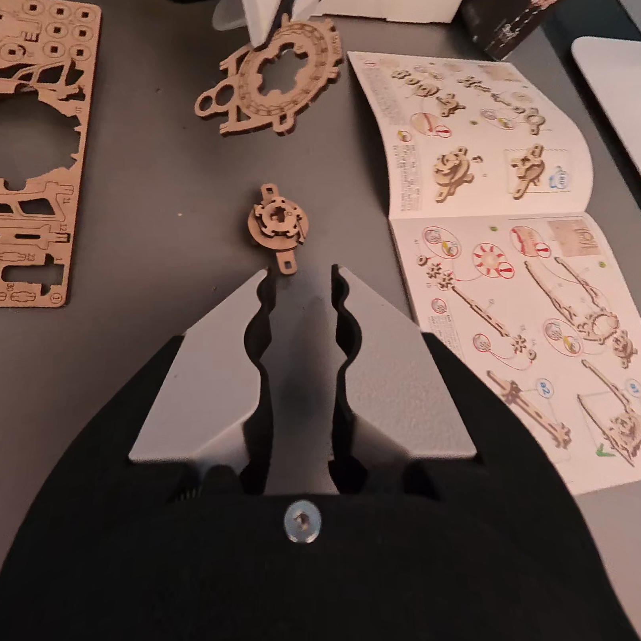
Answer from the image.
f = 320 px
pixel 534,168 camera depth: 20.2 cm
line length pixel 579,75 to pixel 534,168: 15.6 cm
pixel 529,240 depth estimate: 20.0 cm
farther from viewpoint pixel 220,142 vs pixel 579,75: pixel 579,75
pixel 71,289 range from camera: 14.5 cm
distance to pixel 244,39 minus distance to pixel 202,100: 7.9 cm
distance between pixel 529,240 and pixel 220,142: 19.8 cm
